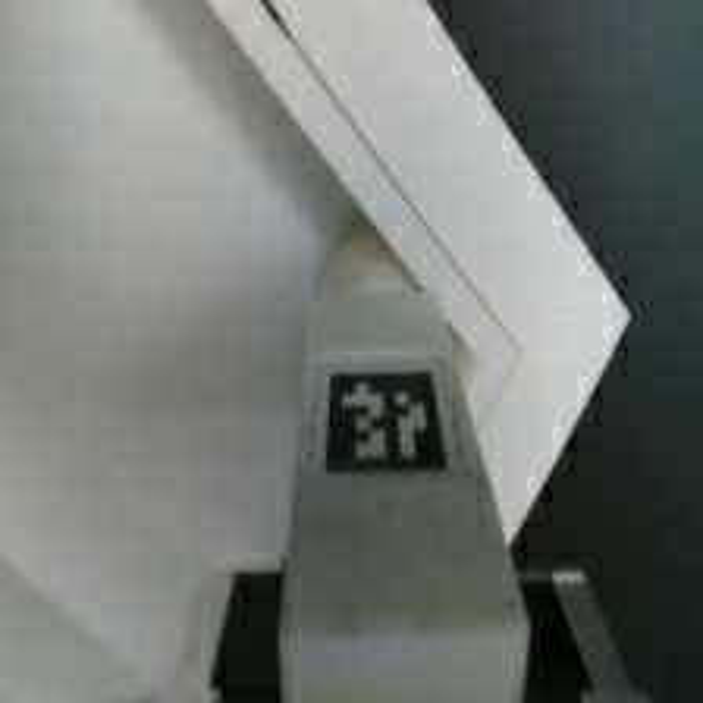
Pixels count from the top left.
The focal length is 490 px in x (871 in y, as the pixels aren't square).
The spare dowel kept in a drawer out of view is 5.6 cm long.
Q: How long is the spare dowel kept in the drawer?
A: The spare dowel is 5.6 cm long.
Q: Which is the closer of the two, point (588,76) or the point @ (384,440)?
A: the point @ (384,440)
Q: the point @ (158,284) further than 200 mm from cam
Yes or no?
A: no
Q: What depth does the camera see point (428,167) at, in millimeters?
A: 116 mm
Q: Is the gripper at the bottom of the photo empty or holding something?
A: Apparently holding something
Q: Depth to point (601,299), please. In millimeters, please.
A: 126 mm
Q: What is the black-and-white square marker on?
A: The marker is on the top of the pale tapered piece in the middle.
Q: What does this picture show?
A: A close-up from a gripper shows a pale tapered piece with a black-and-white square marker, up against the corner of a white panel with a raised edge, with a dark surface to the right.
